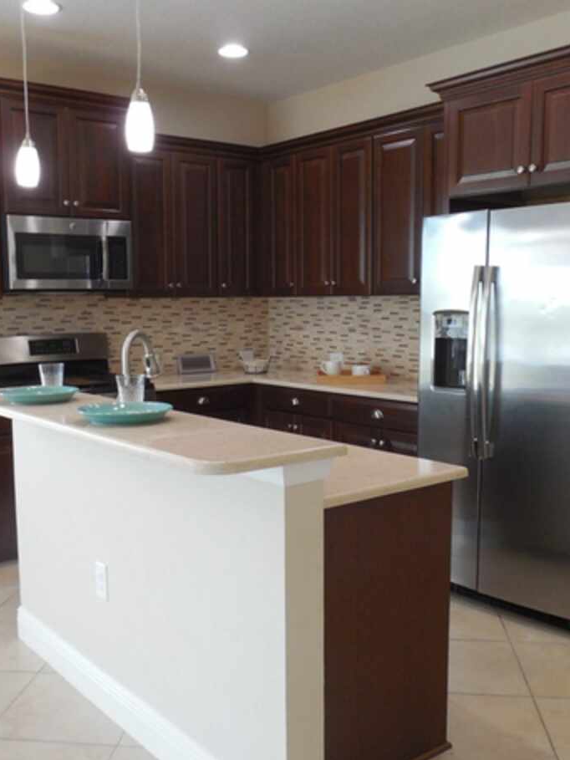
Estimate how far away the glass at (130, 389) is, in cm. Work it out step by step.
Endpoints: (123, 374), (123, 404)
Real size ≈ 10.7 cm
Size in pixels = 404 - 374 = 30 px
Focal length ≈ 770 px
Distance from the camera = focal length × real size / size in pixels = 770 × 10.7 / 30 = 274.6 cm
